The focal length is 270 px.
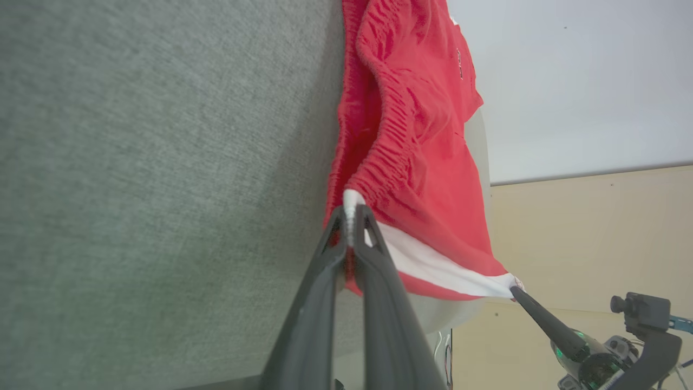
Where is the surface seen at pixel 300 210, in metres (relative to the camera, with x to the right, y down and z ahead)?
(-0.025, 0.002, 0.144)

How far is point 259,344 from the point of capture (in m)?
0.13

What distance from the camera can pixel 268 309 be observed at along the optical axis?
0.424ft

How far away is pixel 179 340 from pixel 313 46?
16.1cm

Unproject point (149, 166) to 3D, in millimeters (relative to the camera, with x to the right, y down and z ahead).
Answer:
(-68, -15, 89)

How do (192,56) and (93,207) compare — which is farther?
(192,56)

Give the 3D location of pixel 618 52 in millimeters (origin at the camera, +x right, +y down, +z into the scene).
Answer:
(665, -380, 590)

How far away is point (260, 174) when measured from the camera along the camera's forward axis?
0.12m

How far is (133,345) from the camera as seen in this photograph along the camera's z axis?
0.09 m

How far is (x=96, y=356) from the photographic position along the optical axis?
0.08 m

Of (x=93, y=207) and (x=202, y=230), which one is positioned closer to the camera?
(x=93, y=207)

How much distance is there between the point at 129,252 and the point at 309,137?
0.10 metres

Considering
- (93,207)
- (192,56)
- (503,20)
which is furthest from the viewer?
(503,20)

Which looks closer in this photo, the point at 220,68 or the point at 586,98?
the point at 220,68

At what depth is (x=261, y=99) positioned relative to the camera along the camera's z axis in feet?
0.40

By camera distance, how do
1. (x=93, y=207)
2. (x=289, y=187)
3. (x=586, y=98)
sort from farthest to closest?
1. (x=586, y=98)
2. (x=289, y=187)
3. (x=93, y=207)

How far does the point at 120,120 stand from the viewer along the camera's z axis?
3.21 inches

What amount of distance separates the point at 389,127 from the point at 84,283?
5.56 inches

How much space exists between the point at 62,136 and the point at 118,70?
27 millimetres

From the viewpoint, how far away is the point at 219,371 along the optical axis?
0.11m

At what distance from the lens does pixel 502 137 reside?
3.063 ft

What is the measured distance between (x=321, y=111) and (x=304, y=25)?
0.05m
